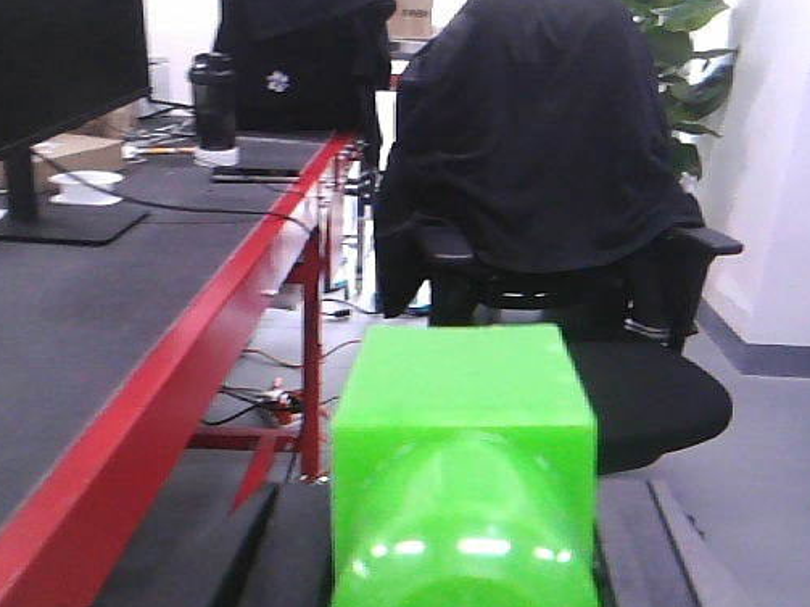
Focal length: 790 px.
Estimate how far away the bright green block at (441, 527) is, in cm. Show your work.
True span ≈ 2.9 cm
Opposite edges: (332, 527), (593, 527)
Span in the image = 593 - 332 = 261 px
Distance from the camera = focal length × true span / span in the image = 790 × 2.9 / 261 = 8.8 cm
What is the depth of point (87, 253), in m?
1.077
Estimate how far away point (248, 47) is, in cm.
181.1
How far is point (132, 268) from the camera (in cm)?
103.8
